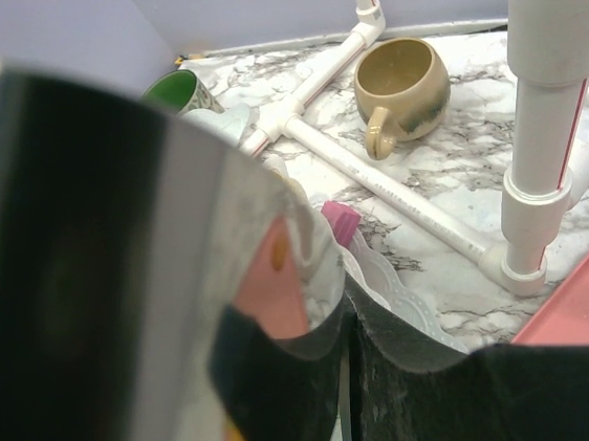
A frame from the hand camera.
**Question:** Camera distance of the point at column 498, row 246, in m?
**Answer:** The depth is 0.359 m.

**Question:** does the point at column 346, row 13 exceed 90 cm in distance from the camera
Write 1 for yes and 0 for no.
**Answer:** 0

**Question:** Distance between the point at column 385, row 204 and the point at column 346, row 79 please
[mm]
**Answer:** My estimate is 222 mm.

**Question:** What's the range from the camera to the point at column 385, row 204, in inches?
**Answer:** About 18.2 in from the camera.

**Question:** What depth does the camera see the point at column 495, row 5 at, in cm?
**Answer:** Around 51.6 cm.

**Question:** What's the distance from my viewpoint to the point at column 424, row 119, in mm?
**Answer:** I'd say 435 mm.

